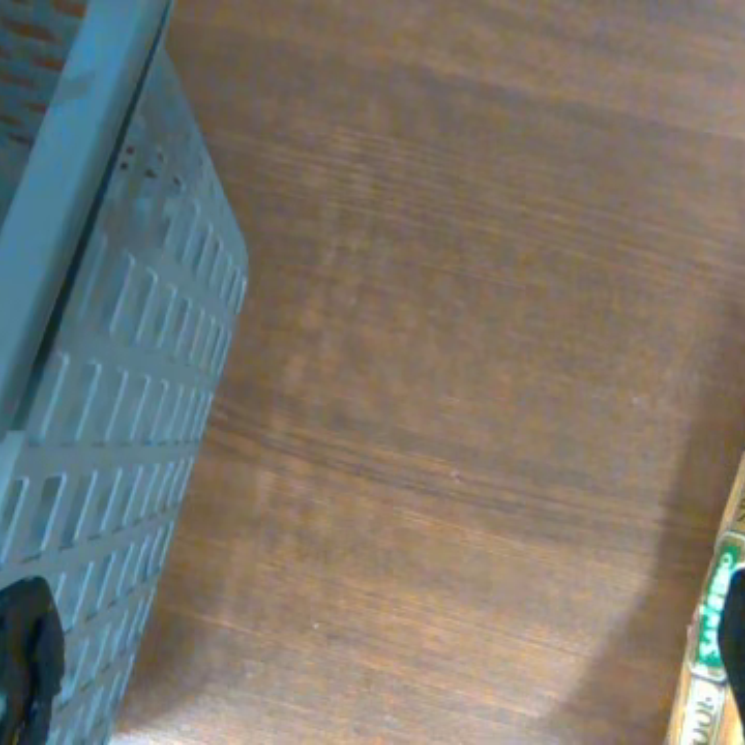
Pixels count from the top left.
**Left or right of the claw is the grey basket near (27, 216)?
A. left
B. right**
A.

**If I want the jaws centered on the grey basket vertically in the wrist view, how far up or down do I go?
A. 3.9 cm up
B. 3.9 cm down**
A.

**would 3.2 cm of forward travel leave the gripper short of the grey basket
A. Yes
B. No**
A.

